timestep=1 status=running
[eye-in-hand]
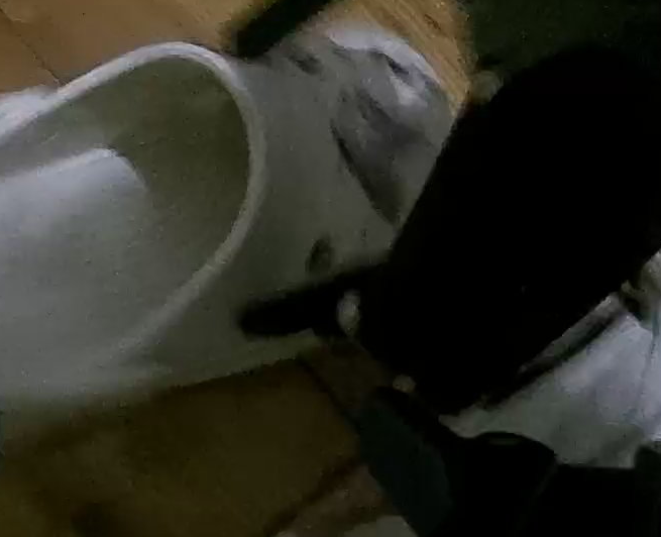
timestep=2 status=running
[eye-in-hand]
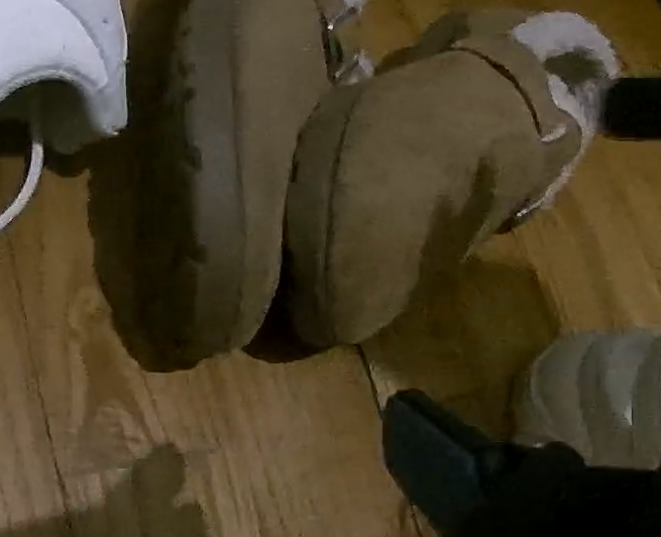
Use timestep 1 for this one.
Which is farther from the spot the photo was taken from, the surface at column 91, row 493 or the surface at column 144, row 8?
The surface at column 144, row 8.
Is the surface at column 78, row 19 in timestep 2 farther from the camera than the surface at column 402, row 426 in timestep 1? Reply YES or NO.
YES.
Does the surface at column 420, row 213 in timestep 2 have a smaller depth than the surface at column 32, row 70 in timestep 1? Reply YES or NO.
YES.
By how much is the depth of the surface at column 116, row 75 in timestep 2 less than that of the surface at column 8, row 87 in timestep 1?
5.7 centimeters.
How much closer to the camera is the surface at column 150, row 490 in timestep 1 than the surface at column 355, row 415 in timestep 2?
4.2 centimeters.
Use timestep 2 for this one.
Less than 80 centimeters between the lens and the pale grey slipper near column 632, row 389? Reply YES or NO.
YES.
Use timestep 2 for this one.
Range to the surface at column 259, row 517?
27.9 centimeters.
